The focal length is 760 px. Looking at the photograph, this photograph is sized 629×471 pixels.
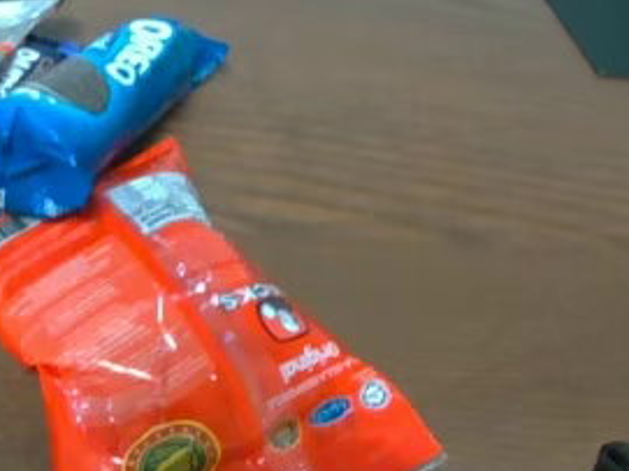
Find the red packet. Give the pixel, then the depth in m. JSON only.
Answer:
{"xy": [182, 379], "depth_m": 0.219}

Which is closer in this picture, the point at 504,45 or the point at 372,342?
the point at 372,342

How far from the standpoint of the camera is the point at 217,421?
217 mm

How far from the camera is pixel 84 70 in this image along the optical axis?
0.275 m

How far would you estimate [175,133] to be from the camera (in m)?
0.359

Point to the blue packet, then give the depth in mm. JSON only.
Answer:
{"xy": [66, 110], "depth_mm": 248}

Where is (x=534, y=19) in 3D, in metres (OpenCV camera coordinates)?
(0.143, -0.143, 0.511)

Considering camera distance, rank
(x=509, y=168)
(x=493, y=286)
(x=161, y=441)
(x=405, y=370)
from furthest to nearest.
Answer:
(x=509, y=168) > (x=493, y=286) > (x=405, y=370) > (x=161, y=441)

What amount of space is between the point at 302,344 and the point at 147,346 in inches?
1.92

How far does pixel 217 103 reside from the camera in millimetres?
382

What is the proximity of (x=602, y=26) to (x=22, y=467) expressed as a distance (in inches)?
17.91

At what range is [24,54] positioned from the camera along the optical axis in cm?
29.8

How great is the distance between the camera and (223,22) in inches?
17.28

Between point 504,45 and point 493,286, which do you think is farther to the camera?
point 504,45

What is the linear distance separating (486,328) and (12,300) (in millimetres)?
182

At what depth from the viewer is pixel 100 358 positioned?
0.220 m

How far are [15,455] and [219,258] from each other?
0.297 ft

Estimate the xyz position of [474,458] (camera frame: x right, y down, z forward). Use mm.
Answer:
(54, 76, 268)

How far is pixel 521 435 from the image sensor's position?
0.914ft
